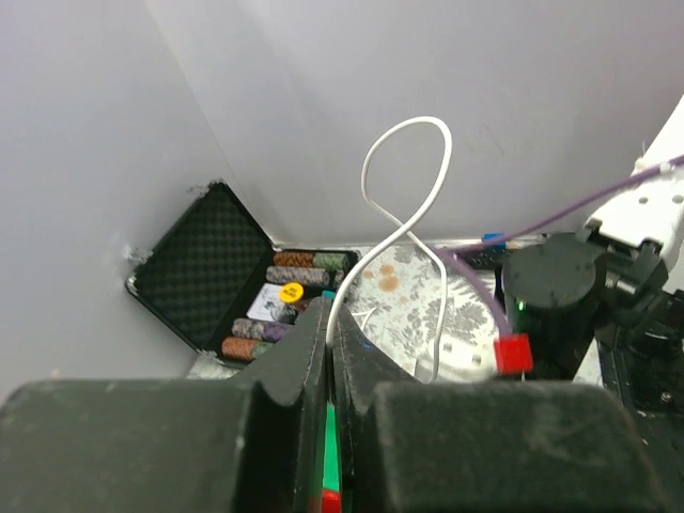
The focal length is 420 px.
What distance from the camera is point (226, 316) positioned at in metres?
0.839

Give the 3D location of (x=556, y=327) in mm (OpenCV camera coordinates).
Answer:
(148, 45, 277)

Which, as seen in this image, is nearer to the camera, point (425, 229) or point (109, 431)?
point (109, 431)

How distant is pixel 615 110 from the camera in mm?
635

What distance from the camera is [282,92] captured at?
2.578 feet

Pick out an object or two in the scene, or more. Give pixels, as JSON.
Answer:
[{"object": "whitish cable", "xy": [405, 160]}]

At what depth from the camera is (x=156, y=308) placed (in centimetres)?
72.1

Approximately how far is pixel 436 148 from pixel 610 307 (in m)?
0.512

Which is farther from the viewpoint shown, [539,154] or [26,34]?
[539,154]

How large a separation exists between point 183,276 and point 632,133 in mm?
793

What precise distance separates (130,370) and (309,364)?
0.725 m

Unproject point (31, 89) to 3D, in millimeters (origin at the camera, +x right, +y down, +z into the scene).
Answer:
(-421, -238, 576)

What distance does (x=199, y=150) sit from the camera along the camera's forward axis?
0.875 meters

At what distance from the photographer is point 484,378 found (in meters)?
0.234

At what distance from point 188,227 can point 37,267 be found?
0.266 meters

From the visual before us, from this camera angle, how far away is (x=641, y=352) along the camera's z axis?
1.872ft

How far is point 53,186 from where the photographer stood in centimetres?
60.0

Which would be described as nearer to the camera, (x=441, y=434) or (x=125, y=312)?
(x=441, y=434)
